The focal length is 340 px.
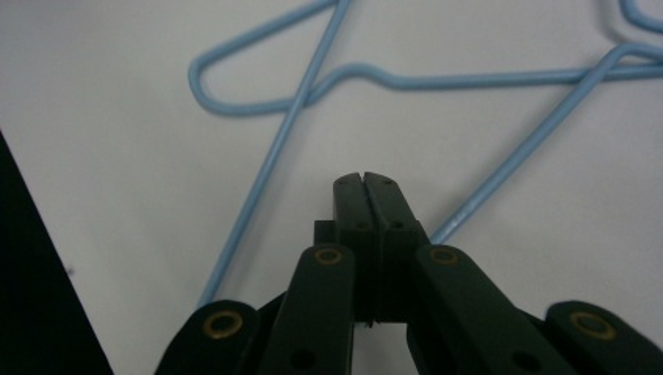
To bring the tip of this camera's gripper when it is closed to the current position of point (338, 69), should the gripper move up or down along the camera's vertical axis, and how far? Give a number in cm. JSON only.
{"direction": "up", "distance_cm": 5.4}

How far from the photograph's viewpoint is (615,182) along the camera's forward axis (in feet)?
0.370

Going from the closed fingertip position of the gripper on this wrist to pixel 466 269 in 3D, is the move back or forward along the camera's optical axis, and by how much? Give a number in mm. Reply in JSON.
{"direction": "back", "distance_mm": 47}

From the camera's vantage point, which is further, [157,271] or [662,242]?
[157,271]

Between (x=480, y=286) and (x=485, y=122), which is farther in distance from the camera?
(x=485, y=122)

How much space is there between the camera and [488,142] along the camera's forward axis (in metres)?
0.122

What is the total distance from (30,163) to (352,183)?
0.156m

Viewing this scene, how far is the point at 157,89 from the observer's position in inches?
5.94

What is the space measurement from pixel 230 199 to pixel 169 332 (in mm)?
55

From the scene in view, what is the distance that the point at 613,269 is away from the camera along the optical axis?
0.108 metres

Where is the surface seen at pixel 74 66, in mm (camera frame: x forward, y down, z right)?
(161, -58, -123)

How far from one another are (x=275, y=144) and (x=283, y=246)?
40 mm

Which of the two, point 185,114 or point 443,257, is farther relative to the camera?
point 185,114

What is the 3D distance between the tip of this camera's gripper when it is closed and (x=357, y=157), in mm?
25

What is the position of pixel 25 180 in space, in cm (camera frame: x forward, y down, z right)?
(15.3, -0.3, -13.9)

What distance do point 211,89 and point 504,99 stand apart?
0.118 meters

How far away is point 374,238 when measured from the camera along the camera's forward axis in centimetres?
7.6

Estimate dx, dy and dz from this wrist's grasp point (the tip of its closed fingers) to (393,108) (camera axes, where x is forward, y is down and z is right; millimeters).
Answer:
(18, -37, 15)

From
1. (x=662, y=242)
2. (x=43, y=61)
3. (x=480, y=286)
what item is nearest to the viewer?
(x=480, y=286)

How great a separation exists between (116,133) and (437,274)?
0.490 feet

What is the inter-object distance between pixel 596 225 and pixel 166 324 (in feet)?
0.513

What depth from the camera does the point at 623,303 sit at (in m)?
0.105

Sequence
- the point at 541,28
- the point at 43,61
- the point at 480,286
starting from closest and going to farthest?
1. the point at 480,286
2. the point at 541,28
3. the point at 43,61

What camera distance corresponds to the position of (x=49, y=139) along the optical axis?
0.156 m

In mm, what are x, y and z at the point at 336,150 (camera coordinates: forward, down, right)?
(131, -14, 2)

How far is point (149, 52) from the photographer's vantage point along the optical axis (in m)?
0.156

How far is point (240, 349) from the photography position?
2.01 inches
